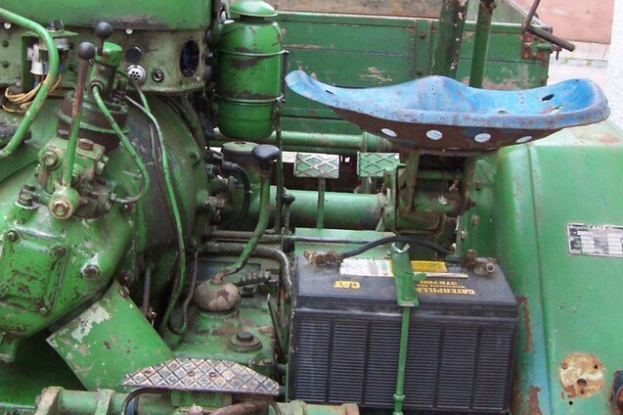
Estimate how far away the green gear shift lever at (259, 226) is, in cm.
203.0
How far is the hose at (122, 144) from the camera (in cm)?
202.0
